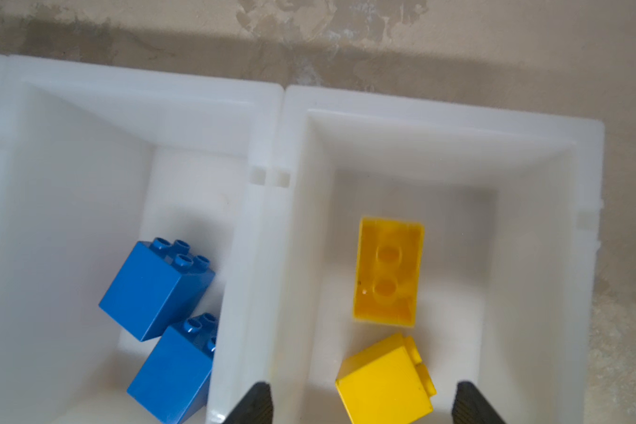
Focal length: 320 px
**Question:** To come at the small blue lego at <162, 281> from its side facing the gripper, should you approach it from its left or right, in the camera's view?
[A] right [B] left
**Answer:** [A]

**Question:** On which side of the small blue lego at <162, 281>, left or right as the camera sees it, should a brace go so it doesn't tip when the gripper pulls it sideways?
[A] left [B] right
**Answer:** [B]

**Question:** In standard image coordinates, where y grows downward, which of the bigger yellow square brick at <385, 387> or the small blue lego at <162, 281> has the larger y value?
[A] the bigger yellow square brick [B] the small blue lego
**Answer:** [A]

